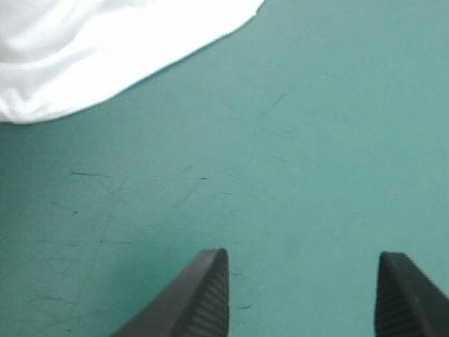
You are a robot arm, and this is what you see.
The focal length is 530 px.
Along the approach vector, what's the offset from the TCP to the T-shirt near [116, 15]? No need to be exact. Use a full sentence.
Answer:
The axial distance from the jaws to the T-shirt near [116, 15] is 0.27 metres.
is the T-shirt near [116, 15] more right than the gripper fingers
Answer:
No
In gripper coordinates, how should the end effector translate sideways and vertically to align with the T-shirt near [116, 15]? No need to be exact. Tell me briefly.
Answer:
It's 0.13 metres left and 0.03 metres up.
